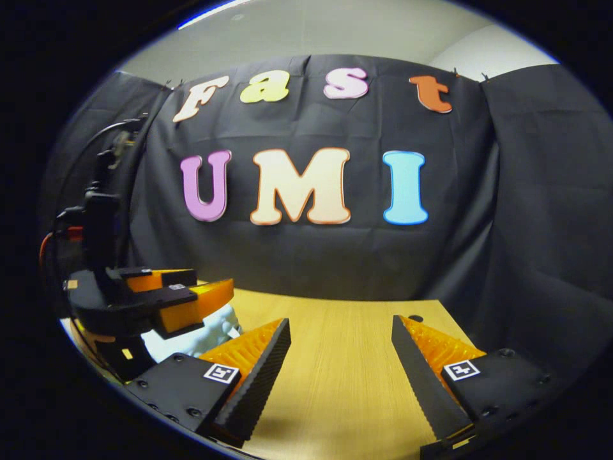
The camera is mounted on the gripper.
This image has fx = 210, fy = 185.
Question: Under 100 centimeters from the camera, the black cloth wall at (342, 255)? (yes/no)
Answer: yes

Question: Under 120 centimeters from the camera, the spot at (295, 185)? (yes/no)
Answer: yes

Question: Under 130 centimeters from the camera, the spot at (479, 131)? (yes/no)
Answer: yes

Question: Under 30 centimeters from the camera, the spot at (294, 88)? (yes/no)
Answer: no

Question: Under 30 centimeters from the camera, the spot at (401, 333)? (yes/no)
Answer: yes

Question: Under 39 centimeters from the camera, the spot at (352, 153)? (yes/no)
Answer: no

